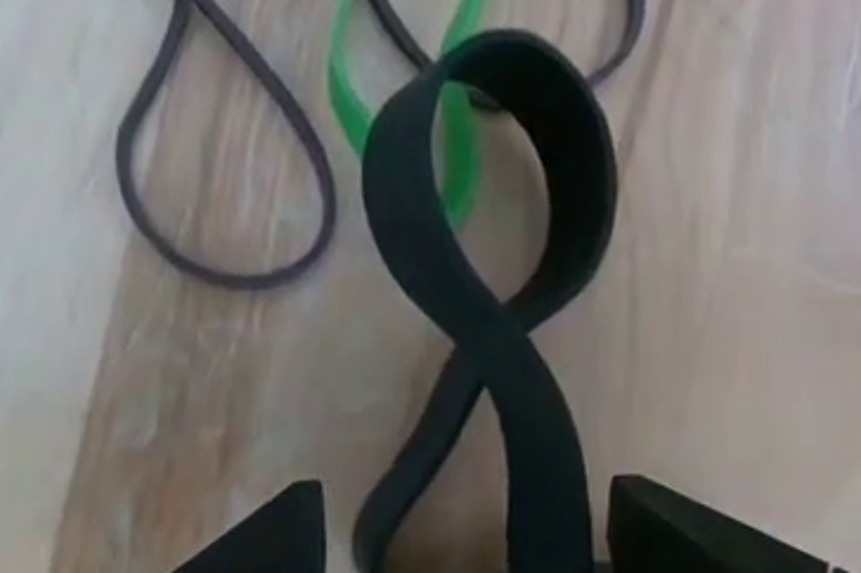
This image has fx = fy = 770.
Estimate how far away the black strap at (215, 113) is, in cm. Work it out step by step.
Real size ~ 2.7 cm
Endpoints: (117, 176), (275, 76)
Size in the image = sqrt((275 - 117)**2 + (176 - 76)**2) = 187 px
Distance = focal length * real size / size in the image = 770 * 2.7 / 187 = 11.1 cm
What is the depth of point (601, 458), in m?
0.129
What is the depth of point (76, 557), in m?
0.116
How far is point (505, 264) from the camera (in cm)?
12.2
